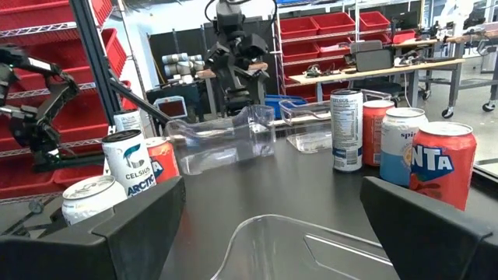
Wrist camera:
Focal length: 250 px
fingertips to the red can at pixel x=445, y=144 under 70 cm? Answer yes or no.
yes

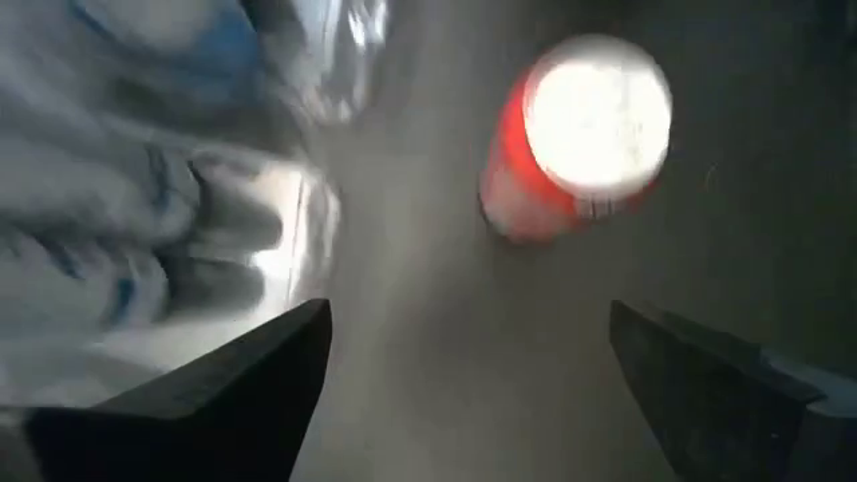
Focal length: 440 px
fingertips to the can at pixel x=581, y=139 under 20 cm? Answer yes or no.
yes

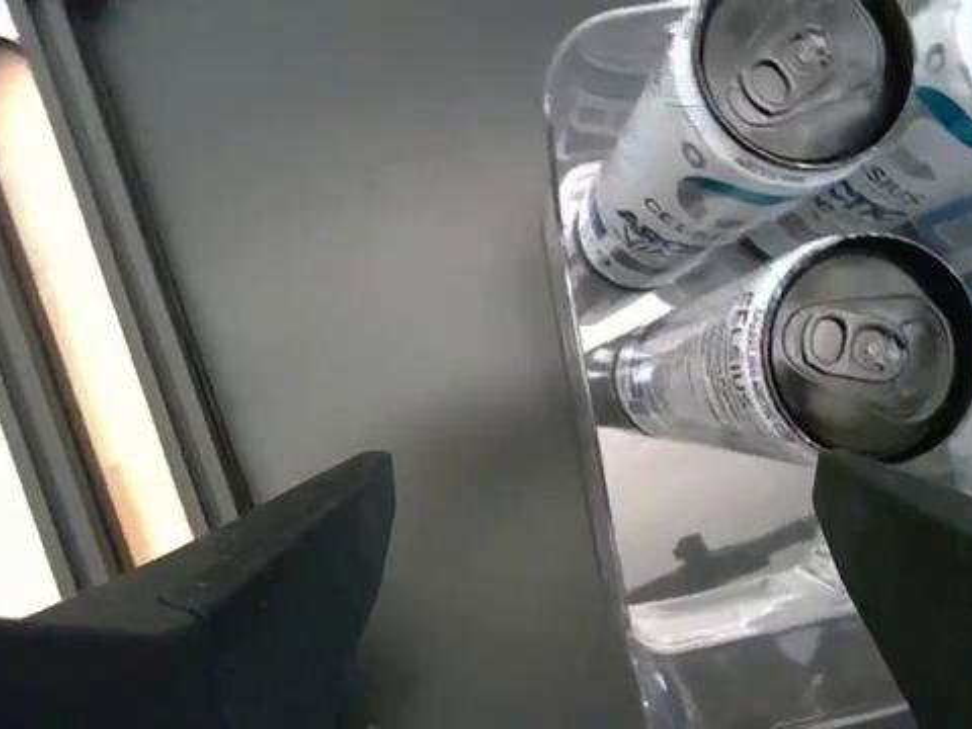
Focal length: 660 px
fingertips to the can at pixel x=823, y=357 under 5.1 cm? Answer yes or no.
no

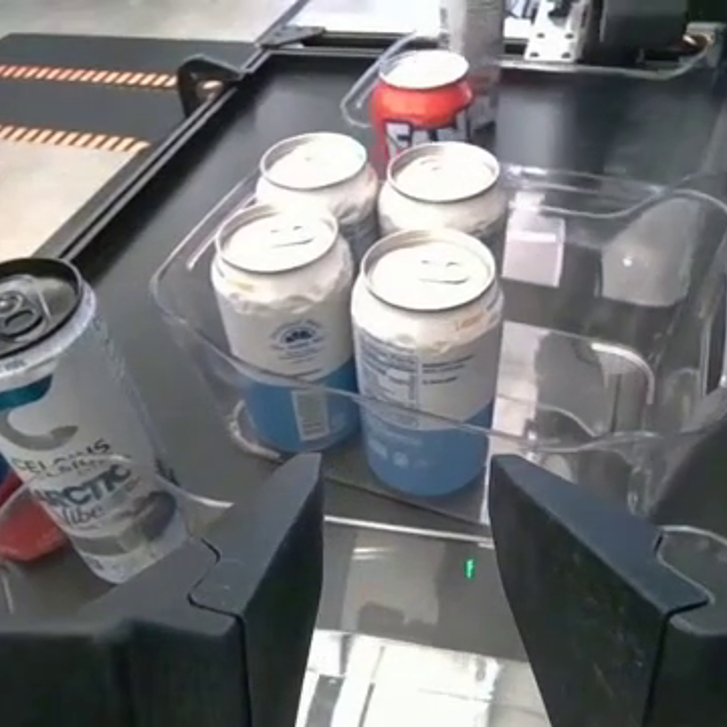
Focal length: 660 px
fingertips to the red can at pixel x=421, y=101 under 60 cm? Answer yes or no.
yes

